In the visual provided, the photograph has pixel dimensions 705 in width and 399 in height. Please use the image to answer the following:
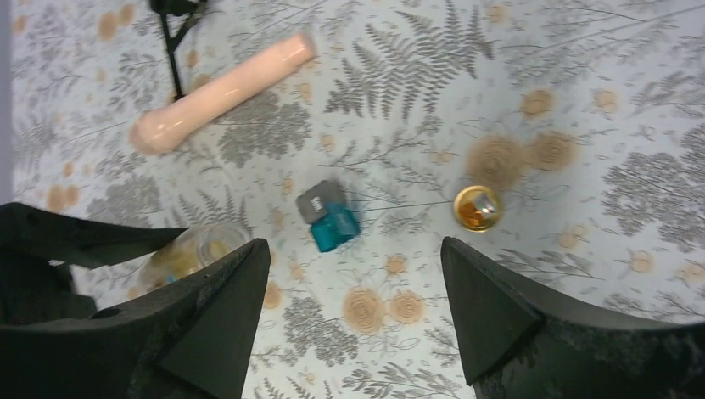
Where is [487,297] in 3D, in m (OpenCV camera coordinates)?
(0.036, 0.026, 0.097)

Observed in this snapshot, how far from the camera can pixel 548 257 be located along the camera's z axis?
27.4cm

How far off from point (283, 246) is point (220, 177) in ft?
0.371

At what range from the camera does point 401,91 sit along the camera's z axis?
0.325 m

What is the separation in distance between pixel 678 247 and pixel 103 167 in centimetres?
61.8

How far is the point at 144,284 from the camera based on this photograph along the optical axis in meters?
0.261

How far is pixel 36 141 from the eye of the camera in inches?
22.35

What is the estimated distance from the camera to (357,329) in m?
0.339

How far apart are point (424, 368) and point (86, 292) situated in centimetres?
47.8

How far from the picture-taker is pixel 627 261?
25.4cm

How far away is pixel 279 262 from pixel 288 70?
192 mm

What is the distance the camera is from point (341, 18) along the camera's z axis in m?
0.351

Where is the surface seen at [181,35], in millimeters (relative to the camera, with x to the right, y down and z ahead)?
(-190, -183, 409)

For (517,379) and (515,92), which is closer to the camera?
(517,379)

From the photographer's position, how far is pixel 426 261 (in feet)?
1.028

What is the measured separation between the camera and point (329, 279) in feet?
1.154

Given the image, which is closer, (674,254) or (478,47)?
(674,254)

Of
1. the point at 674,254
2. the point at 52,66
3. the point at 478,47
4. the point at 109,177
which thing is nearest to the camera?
the point at 674,254

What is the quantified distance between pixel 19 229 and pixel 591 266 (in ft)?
1.152

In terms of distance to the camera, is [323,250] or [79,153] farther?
[79,153]

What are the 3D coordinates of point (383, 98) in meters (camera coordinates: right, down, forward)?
(0.028, -0.091, 0.332)

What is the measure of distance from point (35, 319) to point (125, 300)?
32.8cm

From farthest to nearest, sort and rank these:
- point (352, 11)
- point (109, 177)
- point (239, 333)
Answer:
point (109, 177)
point (352, 11)
point (239, 333)
